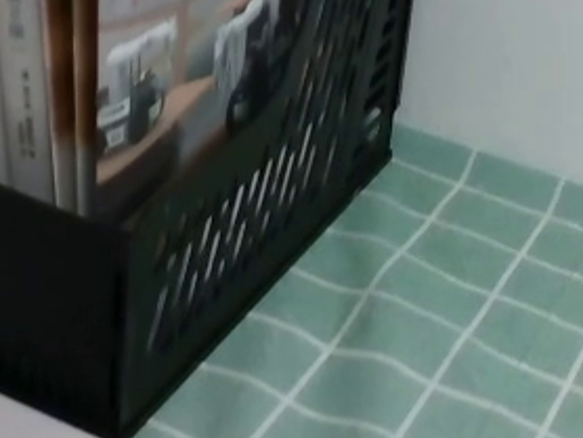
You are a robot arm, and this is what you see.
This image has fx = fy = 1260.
Prompt: I need to know which of point (300,269) and point (332,407) is farther from the camera. Tell me briefly.
Response: Point (300,269) is further away.

Prompt: Distance, point (300,269) to the perforated lattice side panel located at (292,139)? (in mm) Roughly is fine. Tell me briefly.
Response: About 73 millimetres apart.

Prompt: Give me the depth of the perforated lattice side panel located at (292,139). (in mm) Roughly is fine. Tell me briefly.
Response: Approximately 537 millimetres.

Prompt: I'm trying to figure out if point (112,147) or point (380,172) is closer to the camera. Which? Tell me briefly.
Response: Point (112,147), I think.

Prompt: Any idea how far point (435,403) is from point (380,172)? (in mm) Roughly is fine. Tell me briefly.
Response: That's roughly 177 millimetres.

Prompt: Find the depth of point (368,214). (in mm) Roughly is fine. Tell me briefly.
Response: Point (368,214) sits about 625 millimetres away.

